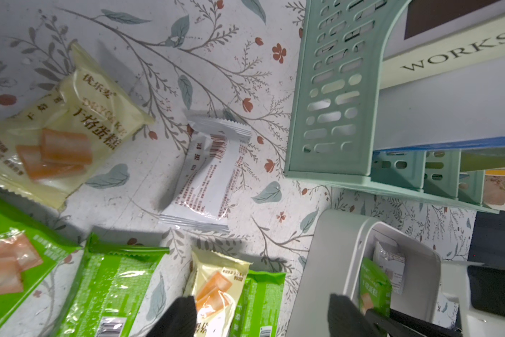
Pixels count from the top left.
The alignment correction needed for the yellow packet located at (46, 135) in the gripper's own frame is 11.3 cm left and 4.6 cm up.
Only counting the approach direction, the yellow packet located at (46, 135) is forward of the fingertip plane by 6.0 cm.
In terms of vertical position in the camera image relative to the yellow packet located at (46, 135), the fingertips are further down.
